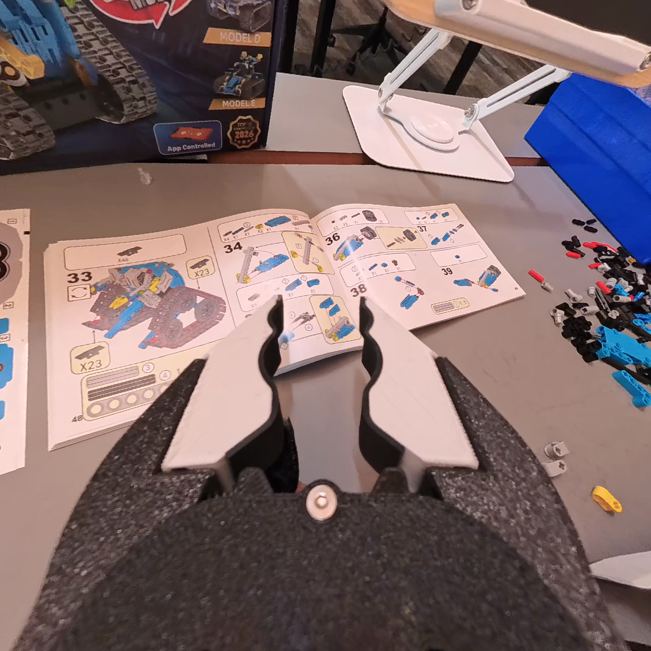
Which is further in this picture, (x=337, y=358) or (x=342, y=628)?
(x=337, y=358)

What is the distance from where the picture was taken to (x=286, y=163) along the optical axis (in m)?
0.276

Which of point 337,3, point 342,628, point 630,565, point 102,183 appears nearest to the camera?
point 342,628

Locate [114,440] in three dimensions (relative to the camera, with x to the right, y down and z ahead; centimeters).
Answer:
(-11.0, 6.0, 14.2)

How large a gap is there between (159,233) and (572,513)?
1.130ft

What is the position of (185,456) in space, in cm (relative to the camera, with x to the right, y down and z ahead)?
(-3.2, 3.0, 6.3)

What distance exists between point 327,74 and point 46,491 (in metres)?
2.364

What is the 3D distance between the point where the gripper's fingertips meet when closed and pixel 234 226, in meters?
0.105

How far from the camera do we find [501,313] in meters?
0.252

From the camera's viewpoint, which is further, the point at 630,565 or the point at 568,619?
the point at 630,565

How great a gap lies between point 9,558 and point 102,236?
0.178 m

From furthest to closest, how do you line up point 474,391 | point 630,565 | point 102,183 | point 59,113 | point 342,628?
point 102,183 > point 59,113 > point 630,565 > point 474,391 > point 342,628

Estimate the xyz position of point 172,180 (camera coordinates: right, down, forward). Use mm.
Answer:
(-127, -121, 228)

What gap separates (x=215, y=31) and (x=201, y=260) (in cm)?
14.8

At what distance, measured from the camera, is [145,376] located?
0.156 meters

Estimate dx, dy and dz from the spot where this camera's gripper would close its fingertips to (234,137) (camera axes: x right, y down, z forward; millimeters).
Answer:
(-83, -157, 96)

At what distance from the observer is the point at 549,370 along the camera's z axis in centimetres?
23.5

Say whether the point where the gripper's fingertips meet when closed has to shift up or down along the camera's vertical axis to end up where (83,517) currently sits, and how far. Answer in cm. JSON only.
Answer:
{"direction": "down", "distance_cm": 5.1}

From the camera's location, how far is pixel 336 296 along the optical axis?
8.11 inches

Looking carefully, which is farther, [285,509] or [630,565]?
[630,565]

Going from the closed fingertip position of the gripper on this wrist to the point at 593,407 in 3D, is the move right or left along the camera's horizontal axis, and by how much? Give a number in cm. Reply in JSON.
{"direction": "right", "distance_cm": 22.3}

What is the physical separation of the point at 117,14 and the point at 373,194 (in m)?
0.215

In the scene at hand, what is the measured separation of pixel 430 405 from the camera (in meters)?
0.076

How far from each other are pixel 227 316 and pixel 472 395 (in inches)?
5.80

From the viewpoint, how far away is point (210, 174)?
0.241 meters

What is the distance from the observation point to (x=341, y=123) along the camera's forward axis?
33.2 cm

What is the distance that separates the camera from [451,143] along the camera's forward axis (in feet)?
1.179
